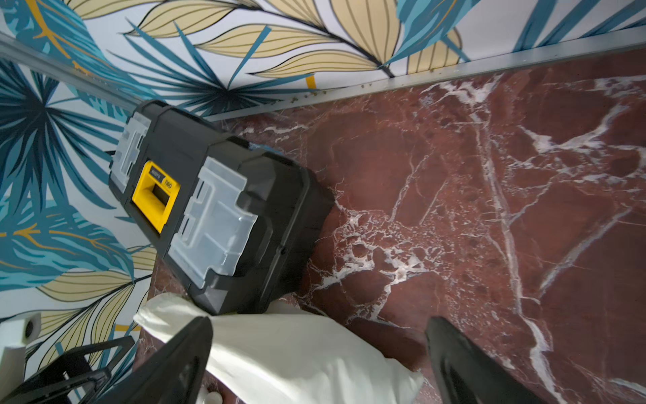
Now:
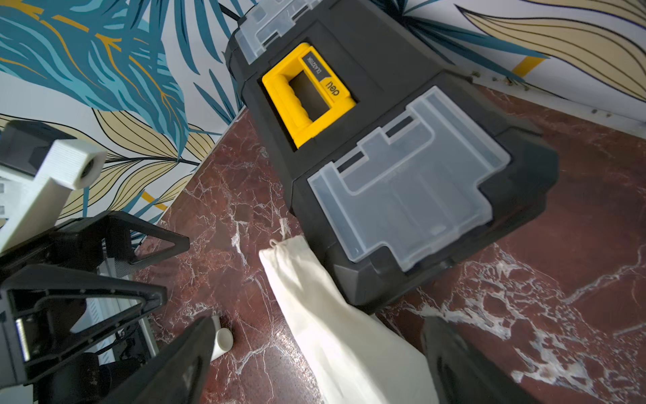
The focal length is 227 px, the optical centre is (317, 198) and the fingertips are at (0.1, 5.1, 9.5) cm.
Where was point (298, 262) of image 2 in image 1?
[160, 310]
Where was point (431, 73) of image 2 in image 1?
[205, 149]
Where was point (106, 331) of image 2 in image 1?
out of view
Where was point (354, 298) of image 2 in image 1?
[218, 310]
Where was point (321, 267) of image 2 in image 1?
[187, 304]
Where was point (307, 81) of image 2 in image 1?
[157, 186]
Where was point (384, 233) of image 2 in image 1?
[208, 260]
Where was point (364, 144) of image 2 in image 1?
[187, 211]
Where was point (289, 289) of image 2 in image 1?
[159, 330]
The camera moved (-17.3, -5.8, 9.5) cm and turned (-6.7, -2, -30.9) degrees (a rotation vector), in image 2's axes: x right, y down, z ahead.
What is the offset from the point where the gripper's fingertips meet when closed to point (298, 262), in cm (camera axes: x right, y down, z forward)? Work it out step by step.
In image 1: (160, 310)
Lens distortion: small
Without the rotation = (160, 310) rotated by (6.7, 2, 30.9) degrees = (149, 190)
Shift in x = 149 - 298 = -149 px
Pixels from centre = 149 - 317 = -168 px
Depth = (focal length * move right - pixels from centre * move ahead) / shift = (227 * (-17.3) - (-168) * 9.5) / (-149) = (-3927.1 - (-1596)) / (-149) = -2331.1 / (-149) = 15.6 cm
Right of the camera: about -1.3 cm
Down from the camera: about 4.1 cm
Offset = (right, down, depth) - fingertips = (-1.3, 4.1, 15.6) - (0.1, 5.1, 9.5) = (-1.4, -1.0, 6.1) cm
Between the fingers? no
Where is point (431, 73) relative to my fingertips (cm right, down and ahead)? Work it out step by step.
In image 1: (205, 149)
Lens distortion: small
Without the rotation = (205, 149) rotated by (6.7, 2, 30.9) degrees = (259, 71)
Shift in x = 259 - 431 = -172 px
Pixels from centre = 259 - 317 = -58 px
Depth = (focal length * move right - pixels from centre * move ahead) / shift = (227 * (-17.3) - (-58) * 9.5) / (-172) = (-3927.1 - (-551)) / (-172) = -3376.1 / (-172) = 19.6 cm
Right of the camera: about 9.8 cm
Down from the camera: about -10.0 cm
Offset = (right, down, depth) - fingertips = (9.8, -10.0, 19.6) - (0.1, 5.1, 9.5) = (9.7, -15.1, 10.1) cm
Between the fingers? no
